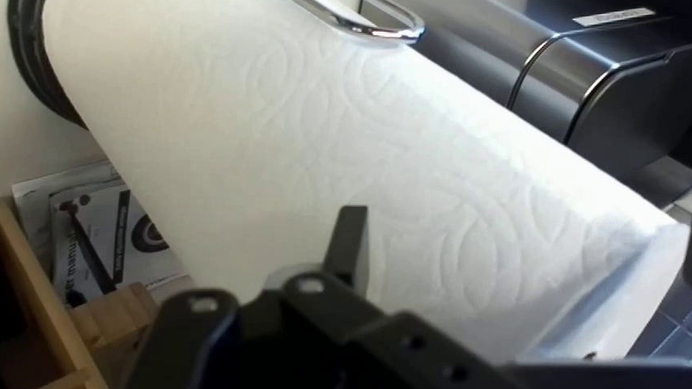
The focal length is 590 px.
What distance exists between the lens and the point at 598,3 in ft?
1.523

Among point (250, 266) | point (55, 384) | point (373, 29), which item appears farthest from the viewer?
point (55, 384)

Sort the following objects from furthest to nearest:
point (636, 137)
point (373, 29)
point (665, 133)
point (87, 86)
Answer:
point (665, 133), point (636, 137), point (87, 86), point (373, 29)

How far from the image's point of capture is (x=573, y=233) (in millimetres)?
154

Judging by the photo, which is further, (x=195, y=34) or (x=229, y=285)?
(x=195, y=34)

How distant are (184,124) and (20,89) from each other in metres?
0.191

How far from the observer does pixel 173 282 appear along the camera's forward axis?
52.8 cm

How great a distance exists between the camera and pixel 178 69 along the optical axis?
0.775 feet

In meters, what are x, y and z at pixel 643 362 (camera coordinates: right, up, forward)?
(0.049, -0.028, 0.094)

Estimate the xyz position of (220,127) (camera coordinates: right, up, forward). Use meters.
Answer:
(-0.044, 0.024, 0.216)

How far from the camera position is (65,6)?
0.951ft

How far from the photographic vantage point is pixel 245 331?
114 mm

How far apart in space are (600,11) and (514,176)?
1.136 ft

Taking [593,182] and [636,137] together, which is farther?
[636,137]

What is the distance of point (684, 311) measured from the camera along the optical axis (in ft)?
1.885

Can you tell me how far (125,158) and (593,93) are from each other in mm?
265

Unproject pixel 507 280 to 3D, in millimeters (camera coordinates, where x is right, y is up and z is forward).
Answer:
(41, -22, 149)

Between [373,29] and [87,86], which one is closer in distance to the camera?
[373,29]

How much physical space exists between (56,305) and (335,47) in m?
0.220

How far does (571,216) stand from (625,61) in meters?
0.258

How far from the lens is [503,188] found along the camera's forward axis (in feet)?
0.546

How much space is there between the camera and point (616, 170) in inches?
17.94
